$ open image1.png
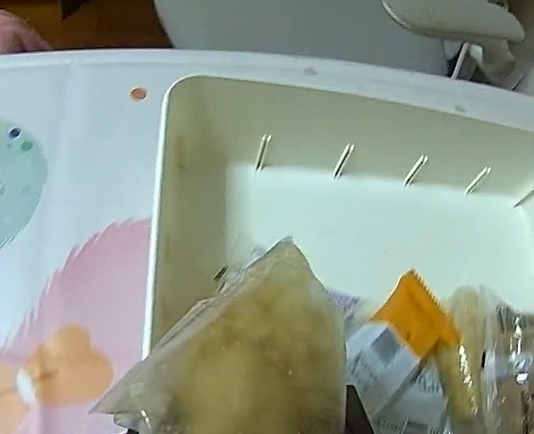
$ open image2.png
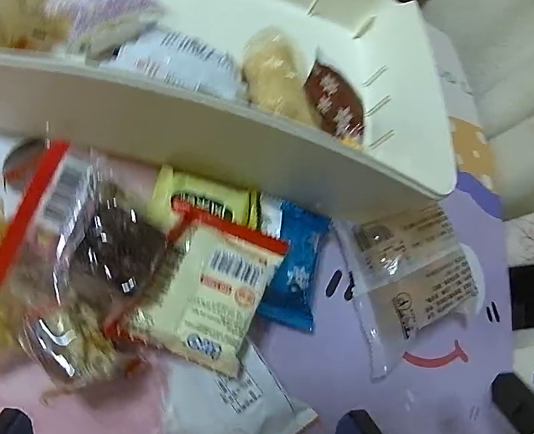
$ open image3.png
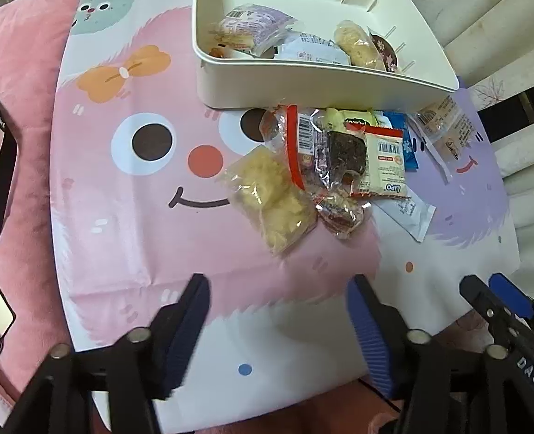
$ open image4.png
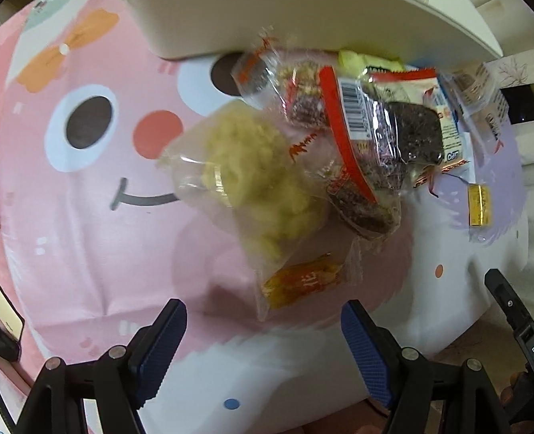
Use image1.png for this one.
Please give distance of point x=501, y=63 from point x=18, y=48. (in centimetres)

66.9 centimetres

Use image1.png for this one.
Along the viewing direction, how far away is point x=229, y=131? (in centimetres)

Depth: 32.4 centimetres.

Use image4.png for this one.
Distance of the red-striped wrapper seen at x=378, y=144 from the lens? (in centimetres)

It's about 12.7 centimetres away.

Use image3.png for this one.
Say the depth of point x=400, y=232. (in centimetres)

Roughly 29.8 centimetres.

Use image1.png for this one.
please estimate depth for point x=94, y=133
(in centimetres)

Approximately 34.7 centimetres.

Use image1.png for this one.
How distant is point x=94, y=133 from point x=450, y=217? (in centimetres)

Approximately 27.9 centimetres.

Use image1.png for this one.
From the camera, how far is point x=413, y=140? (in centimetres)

I'd say 33.4 centimetres.

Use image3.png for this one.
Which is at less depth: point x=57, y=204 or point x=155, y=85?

Should be point x=57, y=204.

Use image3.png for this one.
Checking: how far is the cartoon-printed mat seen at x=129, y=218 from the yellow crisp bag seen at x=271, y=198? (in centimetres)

12.8 centimetres or so.

